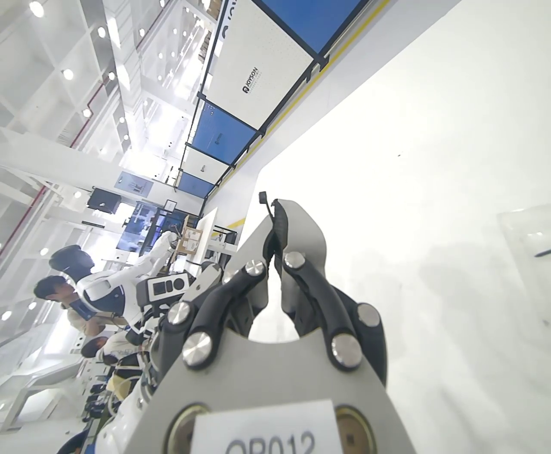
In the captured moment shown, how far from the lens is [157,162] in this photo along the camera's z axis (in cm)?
525.4

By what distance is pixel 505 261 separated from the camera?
15.8cm

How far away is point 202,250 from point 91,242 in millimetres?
4759

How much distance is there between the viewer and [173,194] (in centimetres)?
513.3

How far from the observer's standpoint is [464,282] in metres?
0.174

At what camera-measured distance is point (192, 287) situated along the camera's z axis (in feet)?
0.686

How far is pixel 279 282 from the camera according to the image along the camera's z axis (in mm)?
416

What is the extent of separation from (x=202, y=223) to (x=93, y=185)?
13.901 ft

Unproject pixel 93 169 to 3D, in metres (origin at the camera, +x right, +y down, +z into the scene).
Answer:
(-4.162, -1.065, 4.296)

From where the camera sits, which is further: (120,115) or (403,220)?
(120,115)

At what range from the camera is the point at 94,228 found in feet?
14.698

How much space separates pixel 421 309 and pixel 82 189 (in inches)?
243.23

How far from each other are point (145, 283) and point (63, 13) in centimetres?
609.3

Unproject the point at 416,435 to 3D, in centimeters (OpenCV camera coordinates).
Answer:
(12.1, 19.1, 16.6)

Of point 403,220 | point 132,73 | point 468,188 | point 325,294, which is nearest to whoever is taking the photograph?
point 325,294

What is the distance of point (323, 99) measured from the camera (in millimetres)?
1830

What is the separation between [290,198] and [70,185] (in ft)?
19.120

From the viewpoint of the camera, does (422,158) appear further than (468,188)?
Yes

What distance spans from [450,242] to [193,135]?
3.969 m

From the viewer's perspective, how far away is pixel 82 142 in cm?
438.9

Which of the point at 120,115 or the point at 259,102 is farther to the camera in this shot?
the point at 120,115

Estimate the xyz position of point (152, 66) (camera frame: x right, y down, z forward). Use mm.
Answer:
(-3053, -3649, 4635)

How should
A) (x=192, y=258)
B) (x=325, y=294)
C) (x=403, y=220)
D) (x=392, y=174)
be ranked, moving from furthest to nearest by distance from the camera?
(x=192, y=258) > (x=392, y=174) > (x=403, y=220) > (x=325, y=294)
